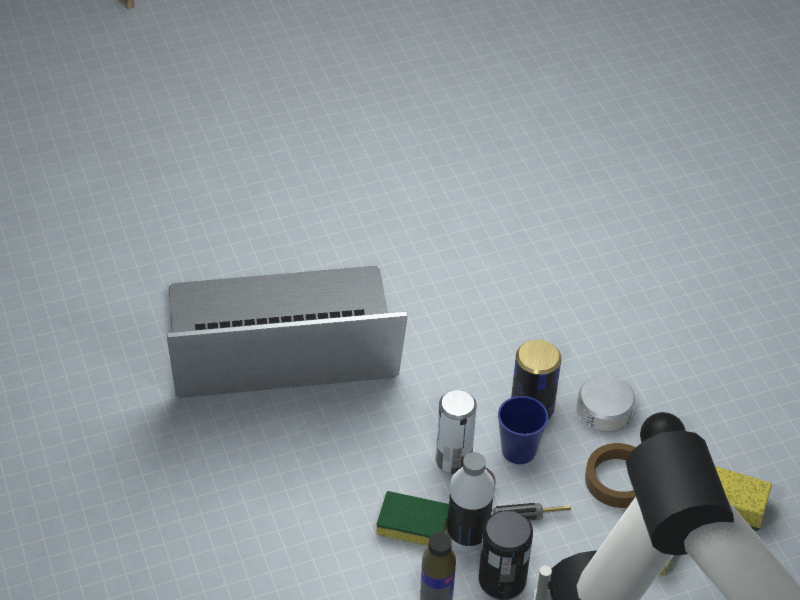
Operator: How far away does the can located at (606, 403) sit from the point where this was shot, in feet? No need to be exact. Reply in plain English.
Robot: Somewhere near 8 ft.
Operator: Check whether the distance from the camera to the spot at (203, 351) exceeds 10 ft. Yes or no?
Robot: No.
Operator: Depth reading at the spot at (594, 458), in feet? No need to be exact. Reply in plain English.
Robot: Close to 8 ft.
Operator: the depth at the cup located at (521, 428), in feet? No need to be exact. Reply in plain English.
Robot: Roughly 8 ft from the viewpoint.
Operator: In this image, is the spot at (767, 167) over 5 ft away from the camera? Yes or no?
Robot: Yes.
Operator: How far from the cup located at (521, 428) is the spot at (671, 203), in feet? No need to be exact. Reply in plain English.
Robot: Best guess: 2 ft.
